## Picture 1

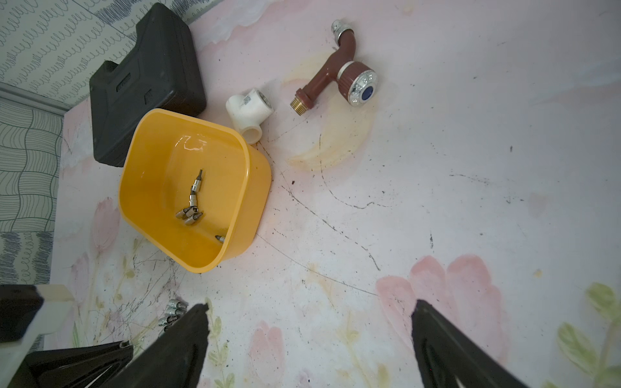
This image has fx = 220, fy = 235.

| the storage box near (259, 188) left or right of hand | left |
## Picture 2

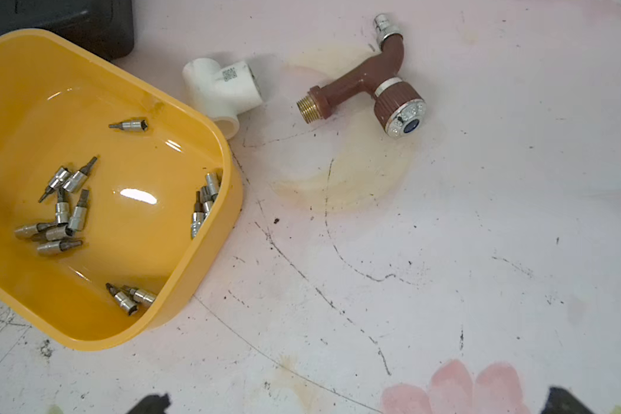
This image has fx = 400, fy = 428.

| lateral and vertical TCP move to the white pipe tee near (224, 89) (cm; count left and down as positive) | [10.6, -0.9] |
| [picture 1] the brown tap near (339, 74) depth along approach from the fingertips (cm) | 20.7 |
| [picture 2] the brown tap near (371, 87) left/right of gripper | right |
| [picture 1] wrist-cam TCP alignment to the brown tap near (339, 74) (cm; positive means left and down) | [-3.3, -8.7] |
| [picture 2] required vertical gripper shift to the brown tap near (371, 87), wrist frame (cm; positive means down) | -0.9 |
